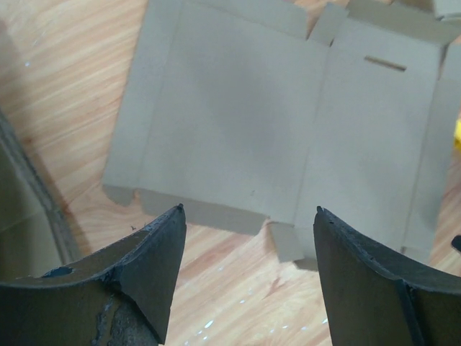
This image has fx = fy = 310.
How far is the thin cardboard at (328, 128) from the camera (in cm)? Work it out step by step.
Real span ≈ 37.2 cm
Edge pixels: (127, 85), (449, 155)
Span in pixels = √((449 − 127)² + (155 − 85)²) = 330 px
Depth = focal length × real span ÷ span in pixels = 310 × 37.2 ÷ 330 = 34.9 cm
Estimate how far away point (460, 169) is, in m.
0.382
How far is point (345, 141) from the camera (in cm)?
34.3
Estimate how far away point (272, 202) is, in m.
0.321
